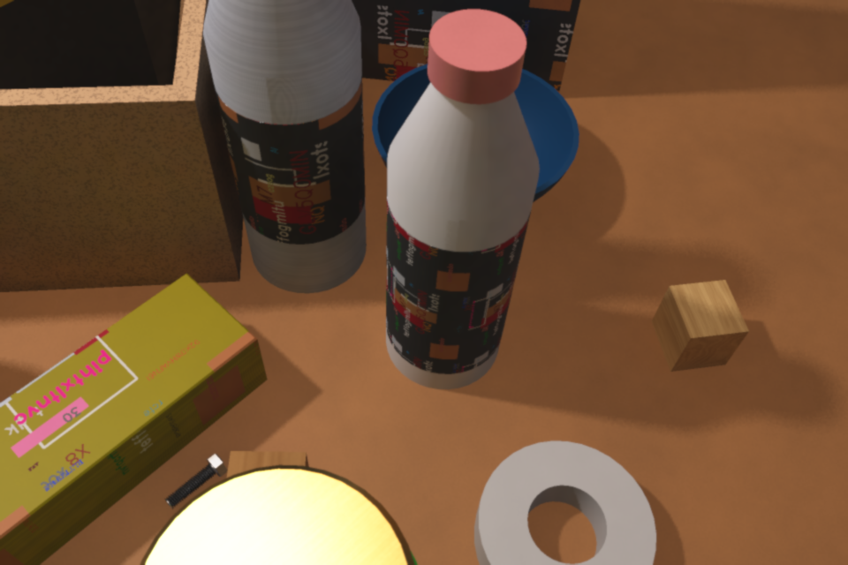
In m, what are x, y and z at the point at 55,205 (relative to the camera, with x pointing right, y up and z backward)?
(-0.161, 0.034, -0.348)

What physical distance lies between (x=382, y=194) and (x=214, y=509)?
273 mm

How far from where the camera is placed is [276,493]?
0.195 meters

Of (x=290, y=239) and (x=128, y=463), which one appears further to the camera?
(x=290, y=239)

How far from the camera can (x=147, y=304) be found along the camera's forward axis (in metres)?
0.350

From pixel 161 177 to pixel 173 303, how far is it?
0.181ft

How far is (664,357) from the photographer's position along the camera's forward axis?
15.34 inches

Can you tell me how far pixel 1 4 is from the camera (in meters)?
0.337

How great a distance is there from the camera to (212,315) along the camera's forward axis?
13.70 inches

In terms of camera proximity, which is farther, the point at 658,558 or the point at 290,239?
the point at 290,239

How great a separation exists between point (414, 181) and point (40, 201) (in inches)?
7.01

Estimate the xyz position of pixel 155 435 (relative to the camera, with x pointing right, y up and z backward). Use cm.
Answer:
(-11.0, -6.3, -32.8)

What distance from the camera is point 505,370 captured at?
1.253ft

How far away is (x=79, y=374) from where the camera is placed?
329 mm

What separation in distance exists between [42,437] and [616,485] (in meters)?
0.230

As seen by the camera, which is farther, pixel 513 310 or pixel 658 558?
pixel 513 310

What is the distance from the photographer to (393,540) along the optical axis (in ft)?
0.621
